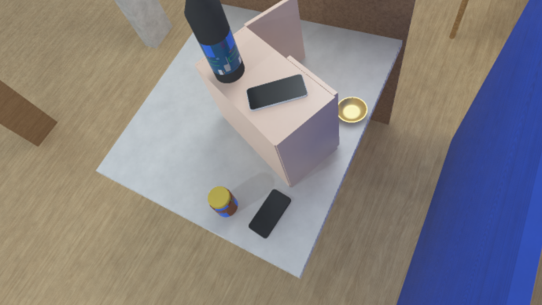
Give me the depth of the bottle near (212,31).
Options: 161.4 centimeters | 80.9 centimeters | 40.6 centimeters | 321.8 centimeters
80.9 centimeters
For this image, determine the depth of the phone near (269,213).
Options: 157.0 centimeters | 54.5 centimeters | 110.3 centimeters | 77.5 centimeters
110.3 centimeters
What's the as-the-crow-flies distance from the bottle near (212,31) to the phone near (269,213)?
Options: 217.4 centimeters | 56.6 centimeters | 110.9 centimeters
56.6 centimeters
